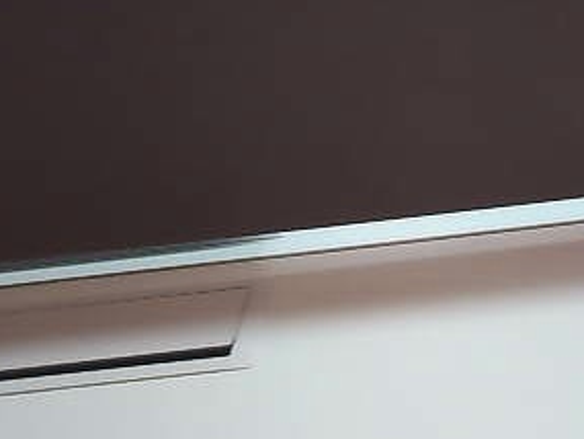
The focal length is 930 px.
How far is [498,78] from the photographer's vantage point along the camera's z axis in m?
0.574

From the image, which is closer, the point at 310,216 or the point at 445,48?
the point at 445,48

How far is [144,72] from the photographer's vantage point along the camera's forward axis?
0.592 meters

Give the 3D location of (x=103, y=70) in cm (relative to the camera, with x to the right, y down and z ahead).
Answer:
(-11.2, -8.9, 59.4)

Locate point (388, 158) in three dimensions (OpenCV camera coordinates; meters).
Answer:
(0.062, -0.039, 0.604)

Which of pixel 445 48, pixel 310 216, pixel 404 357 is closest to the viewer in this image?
pixel 404 357

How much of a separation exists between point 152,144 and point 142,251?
4.05 inches

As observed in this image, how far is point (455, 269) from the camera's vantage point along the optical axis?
591 millimetres

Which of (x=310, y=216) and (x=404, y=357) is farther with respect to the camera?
(x=310, y=216)

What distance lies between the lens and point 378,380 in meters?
0.478

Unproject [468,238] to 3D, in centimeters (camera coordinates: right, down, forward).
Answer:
(12.1, 1.3, 63.7)

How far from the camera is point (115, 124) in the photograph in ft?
1.997

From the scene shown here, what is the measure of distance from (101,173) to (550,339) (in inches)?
12.14

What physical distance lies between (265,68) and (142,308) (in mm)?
172

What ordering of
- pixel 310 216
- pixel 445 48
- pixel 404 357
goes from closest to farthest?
pixel 404 357, pixel 445 48, pixel 310 216

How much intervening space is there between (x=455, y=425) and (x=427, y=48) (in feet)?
0.807

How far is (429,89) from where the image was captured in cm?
58.1

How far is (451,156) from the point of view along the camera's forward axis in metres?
0.600

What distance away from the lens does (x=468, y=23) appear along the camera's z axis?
56.0cm

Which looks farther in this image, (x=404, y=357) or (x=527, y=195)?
(x=527, y=195)

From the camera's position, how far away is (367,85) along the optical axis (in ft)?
1.912

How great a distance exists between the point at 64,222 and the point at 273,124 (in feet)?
0.518

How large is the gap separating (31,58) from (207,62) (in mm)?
104
